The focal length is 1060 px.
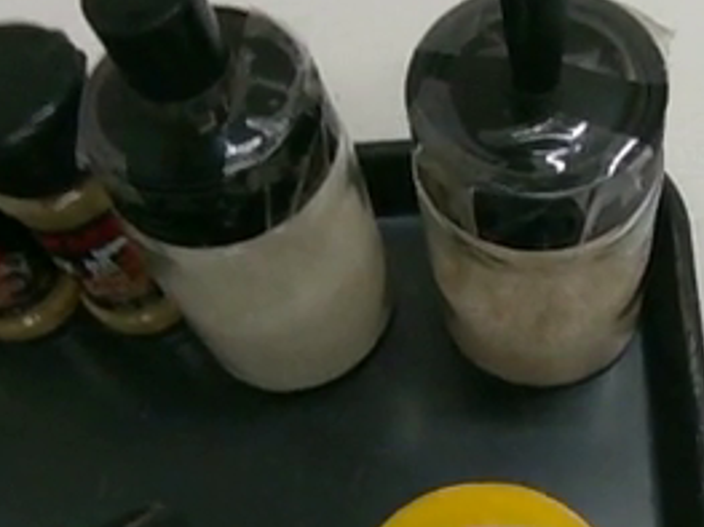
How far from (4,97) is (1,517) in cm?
13.5

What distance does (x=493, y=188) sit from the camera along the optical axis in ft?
0.777

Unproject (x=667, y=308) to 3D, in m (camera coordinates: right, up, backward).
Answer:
(0.096, -0.014, -0.313)

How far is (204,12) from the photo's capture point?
0.776ft

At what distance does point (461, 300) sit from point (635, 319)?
0.065 m

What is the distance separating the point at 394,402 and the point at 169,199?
112 mm

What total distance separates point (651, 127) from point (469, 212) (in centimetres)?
4.6

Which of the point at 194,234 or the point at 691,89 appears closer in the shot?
the point at 194,234

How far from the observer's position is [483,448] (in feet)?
1.043

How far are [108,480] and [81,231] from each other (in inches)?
3.22

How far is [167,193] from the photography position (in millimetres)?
250

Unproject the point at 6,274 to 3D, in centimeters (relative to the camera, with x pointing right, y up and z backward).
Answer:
(-10.2, -0.4, -33.4)

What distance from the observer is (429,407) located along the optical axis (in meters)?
0.328

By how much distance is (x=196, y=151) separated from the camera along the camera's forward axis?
24.6cm

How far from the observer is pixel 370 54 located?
0.400 metres

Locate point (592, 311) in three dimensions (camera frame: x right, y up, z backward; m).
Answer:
(0.067, -0.013, -0.287)

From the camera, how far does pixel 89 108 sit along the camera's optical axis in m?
0.259

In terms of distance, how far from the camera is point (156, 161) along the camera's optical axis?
0.814 feet

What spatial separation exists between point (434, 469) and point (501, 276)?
79 mm
